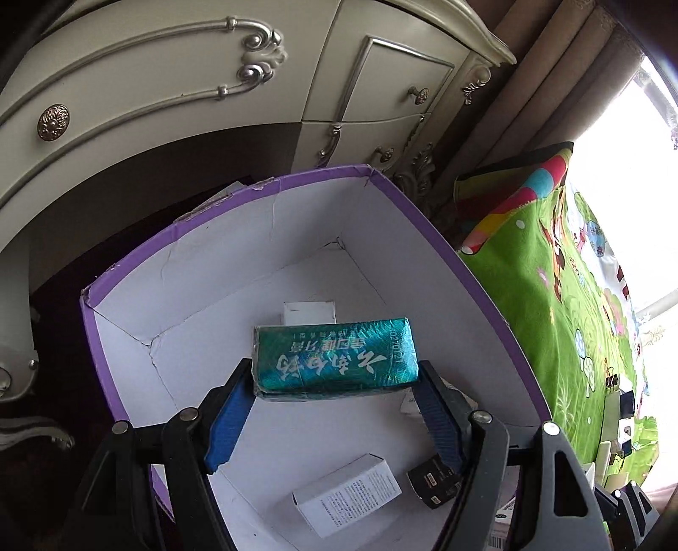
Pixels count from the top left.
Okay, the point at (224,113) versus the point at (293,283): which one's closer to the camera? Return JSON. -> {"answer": "point at (224,113)"}
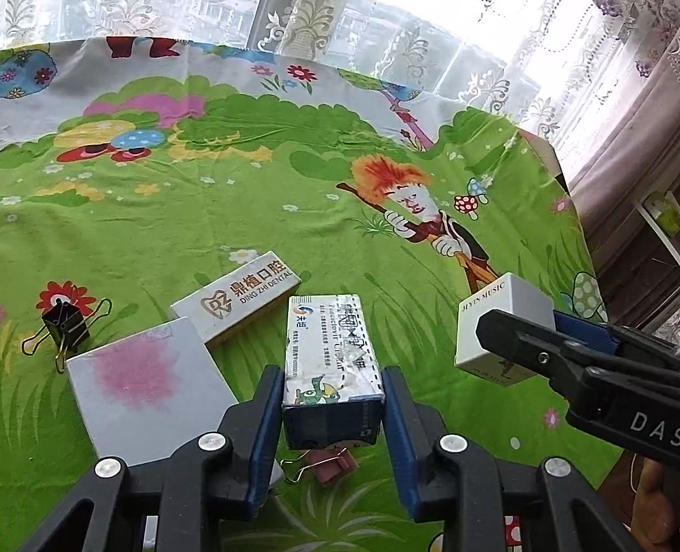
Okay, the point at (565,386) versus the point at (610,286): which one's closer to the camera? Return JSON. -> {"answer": "point at (565,386)"}
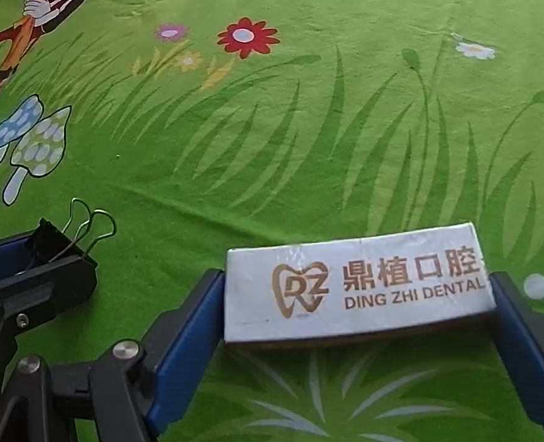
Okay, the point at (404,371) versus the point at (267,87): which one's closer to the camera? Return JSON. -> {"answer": "point at (404,371)"}
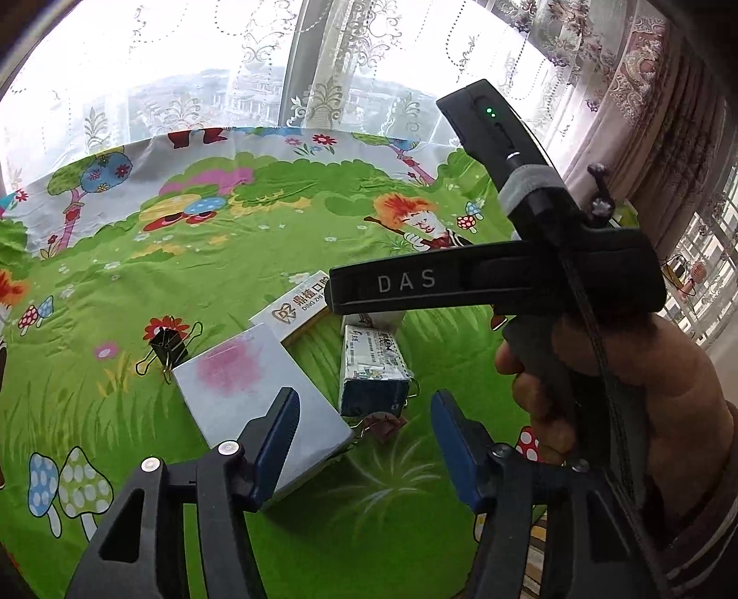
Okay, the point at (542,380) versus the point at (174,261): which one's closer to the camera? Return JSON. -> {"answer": "point at (542,380)"}
